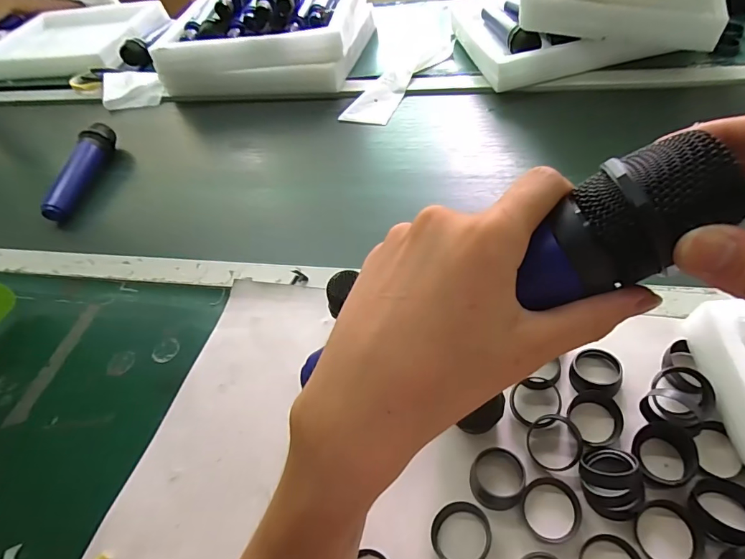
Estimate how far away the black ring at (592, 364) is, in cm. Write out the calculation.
Edges: (568, 372), (623, 372)
Real size ≈ 4.9 cm
Apparent size = 623 − 568 = 55 px
Focal length ≈ 420 px
Depth = focal length × real size ÷ apparent size = 420 × 4.9 ÷ 55 = 37.4 cm
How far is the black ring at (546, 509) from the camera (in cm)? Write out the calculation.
Edges: (551, 476), (551, 544)
Real size ≈ 5.1 cm
Apparent size = 544 − 476 = 68 px
Depth = focal length × real size ÷ apparent size = 420 × 5.1 ÷ 68 = 31.5 cm
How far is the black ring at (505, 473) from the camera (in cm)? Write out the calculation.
Edges: (498, 446), (498, 511)
Real size ≈ 5.1 cm
Apparent size = 511 − 446 = 65 px
Depth = focal length × real size ÷ apparent size = 420 × 5.1 ÷ 65 = 33.0 cm
